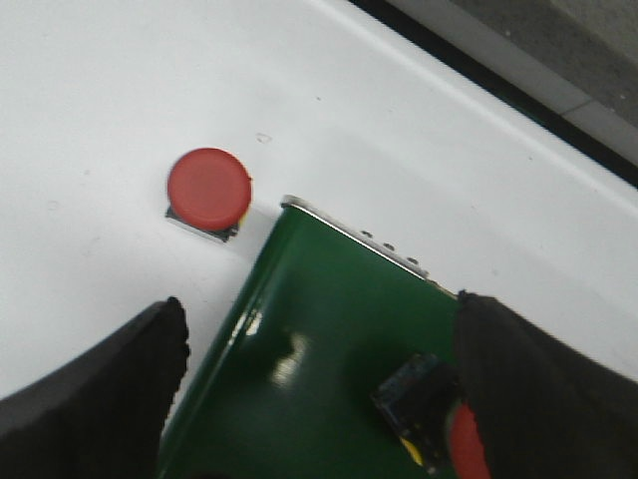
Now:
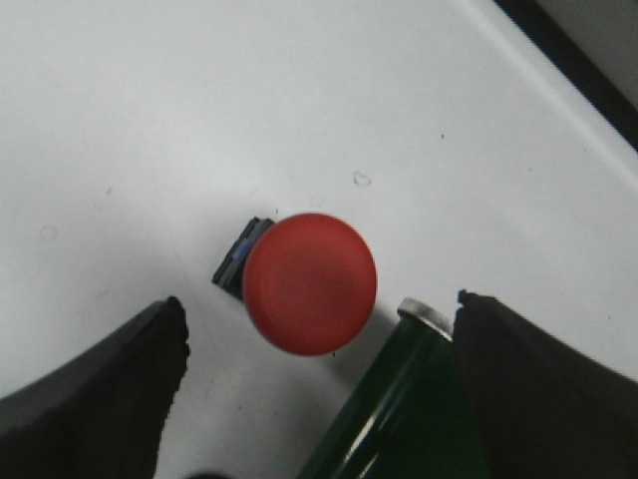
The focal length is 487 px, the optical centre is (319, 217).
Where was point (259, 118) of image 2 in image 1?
[183, 107]
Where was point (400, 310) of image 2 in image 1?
[281, 204]
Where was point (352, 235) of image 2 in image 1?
[231, 155]
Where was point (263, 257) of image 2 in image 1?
[177, 175]
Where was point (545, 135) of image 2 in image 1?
[400, 84]
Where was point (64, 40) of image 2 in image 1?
[40, 78]
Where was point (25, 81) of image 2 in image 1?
[19, 109]
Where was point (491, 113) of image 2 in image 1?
[355, 75]
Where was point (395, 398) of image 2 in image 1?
[279, 252]
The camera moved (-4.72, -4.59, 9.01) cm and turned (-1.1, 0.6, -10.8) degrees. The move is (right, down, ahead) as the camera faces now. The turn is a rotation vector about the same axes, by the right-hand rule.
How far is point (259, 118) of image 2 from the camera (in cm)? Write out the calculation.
Same point in image 1: (183, 107)
Lens distortion: small
Without the rotation = (183, 107) rotated by (1.1, -0.6, 10.8) degrees = (201, 73)
Disparity in x = 201 - 259 = -58 px
Pixels from centre = 201 - 319 = -118 px
Depth = (focal length × move right - pixels from centre × move ahead) / disparity = (487 × (-4.72) - (-118) × 9.01) / (-58) = (-2298.64 - (-1063.18)) / (-58) = -1235.46 / (-58) = 21.3 cm
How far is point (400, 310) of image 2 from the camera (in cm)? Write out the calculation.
Same point in image 1: (281, 204)
Lens distortion: small
Without the rotation = (281, 204) rotated by (1.1, -0.6, 10.8) degrees = (280, 187)
Disparity in y = 187 - 310 = -123 px
Pixels from centre = 187 - 217 = -30 px
Depth = (focal length × move down - pixels from centre × move ahead) / disparity = (487 × (-4.59) - (-30) × 9.01) / (-123) = (-2235.33 - (-270.3)) / (-123) = -1965.03 / (-123) = 16.0 cm
